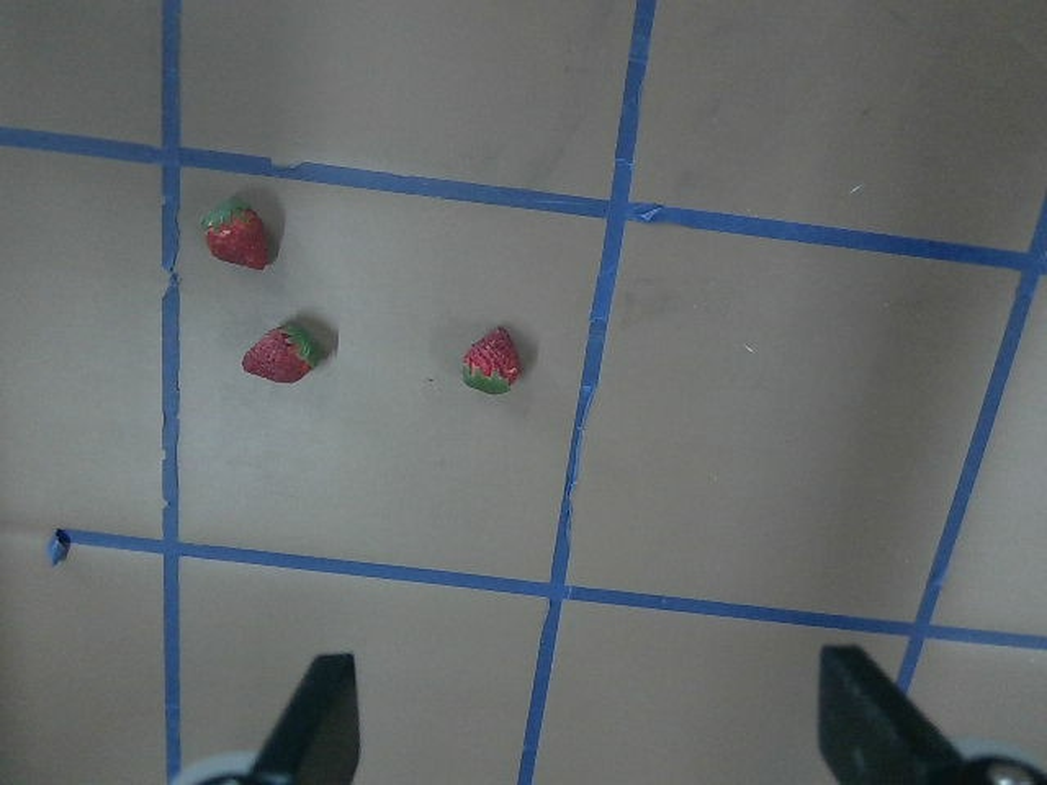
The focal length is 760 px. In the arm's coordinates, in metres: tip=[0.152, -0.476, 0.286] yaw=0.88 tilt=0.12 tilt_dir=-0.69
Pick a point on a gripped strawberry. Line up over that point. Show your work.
Gripped strawberry: at (234, 228)
Where the gripper would land: (550, 385)
Offset right in the picture ≈ -0.161 m
Offset up in the picture ≈ 0.093 m
Picture right, in the arm's axes = (cos(yaw), sin(yaw)) = (cos(0.88), sin(0.88)) = (0.637, 0.771)
Picture up, in the arm's axes = (-sin(yaw), cos(yaw)) = (-0.771, 0.637)
Move = offset right · picture right + offset up · picture up = -0.161 · (0.637, 0.771) + 0.093 · (-0.771, 0.637) = (-0.174, -0.065) m
New position = tip + move = (0.152, -0.476) + (-0.174, -0.065) = (-0.022, -0.541) m
Distance to move = √((-0.174)² + (-0.065)²) = 0.186 m
Lined up already (within 0.02 m)? 0.186 ≥ 0.02, so no
